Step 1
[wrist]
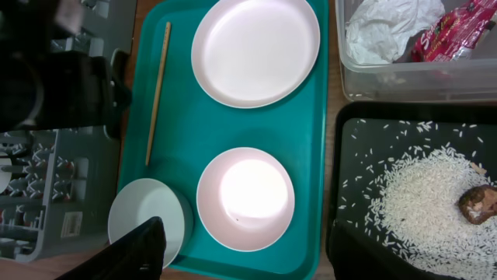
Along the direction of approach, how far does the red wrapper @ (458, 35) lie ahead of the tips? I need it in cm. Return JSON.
{"answer_cm": 23}
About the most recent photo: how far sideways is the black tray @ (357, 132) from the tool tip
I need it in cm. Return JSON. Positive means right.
{"right_cm": 14}
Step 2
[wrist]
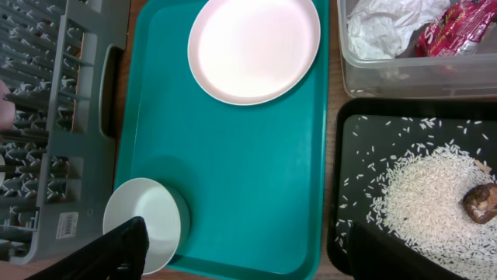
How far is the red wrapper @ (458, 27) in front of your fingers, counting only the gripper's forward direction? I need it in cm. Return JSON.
{"answer_cm": 23}
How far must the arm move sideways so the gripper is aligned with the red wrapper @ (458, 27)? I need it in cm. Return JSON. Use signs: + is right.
{"right_cm": 23}
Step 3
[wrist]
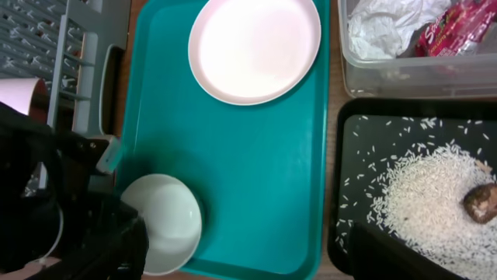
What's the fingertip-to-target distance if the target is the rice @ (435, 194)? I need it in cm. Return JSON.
{"answer_cm": 27}
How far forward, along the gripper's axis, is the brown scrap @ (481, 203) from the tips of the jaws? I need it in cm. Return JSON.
{"answer_cm": 13}
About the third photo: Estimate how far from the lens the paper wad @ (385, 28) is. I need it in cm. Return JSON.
{"answer_cm": 27}
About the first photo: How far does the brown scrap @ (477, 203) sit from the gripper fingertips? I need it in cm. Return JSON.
{"answer_cm": 28}
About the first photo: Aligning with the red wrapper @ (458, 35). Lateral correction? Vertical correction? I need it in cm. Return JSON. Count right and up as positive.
{"right_cm": 24, "up_cm": 6}
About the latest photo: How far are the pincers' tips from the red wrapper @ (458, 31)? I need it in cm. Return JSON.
{"answer_cm": 33}
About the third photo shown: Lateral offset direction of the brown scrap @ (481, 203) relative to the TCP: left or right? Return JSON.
{"answer": "right"}
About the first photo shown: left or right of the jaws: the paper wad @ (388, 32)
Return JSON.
{"answer": "right"}
